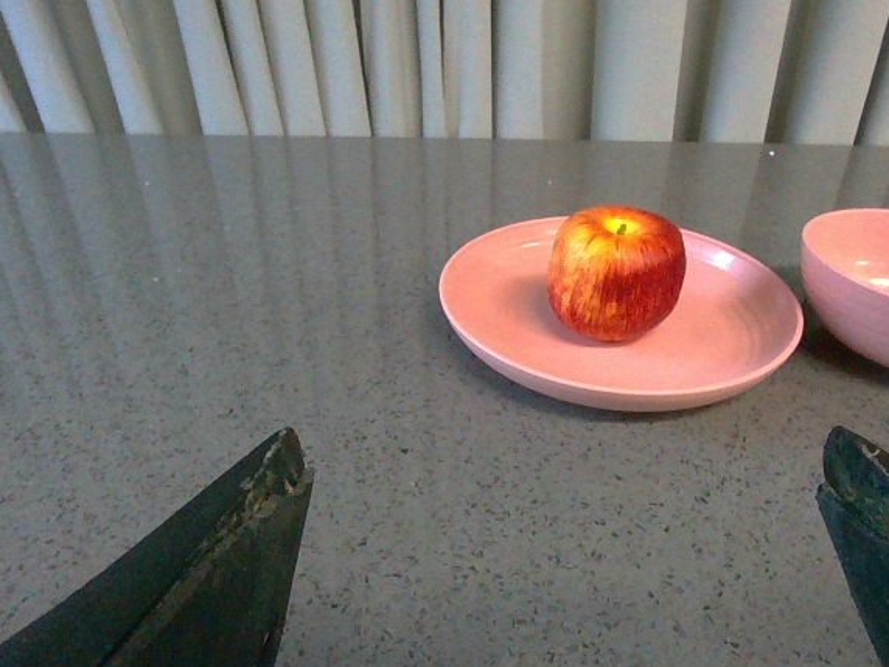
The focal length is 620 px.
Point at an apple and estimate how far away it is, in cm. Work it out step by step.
Pixel: (617, 274)
Opposite edges: (598, 341), (632, 206)
Span in the image = √((632 - 598)² + (341 - 206)²) = 139 px
True span ≈ 7.2 cm
Depth = focal length · true span / span in the image = 620 · 7.2 / 139 = 32.1 cm
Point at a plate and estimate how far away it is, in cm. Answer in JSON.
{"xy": [499, 307], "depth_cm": 35.7}
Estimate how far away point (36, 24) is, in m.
0.647
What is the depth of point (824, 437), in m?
0.276
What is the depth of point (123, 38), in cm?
65.6
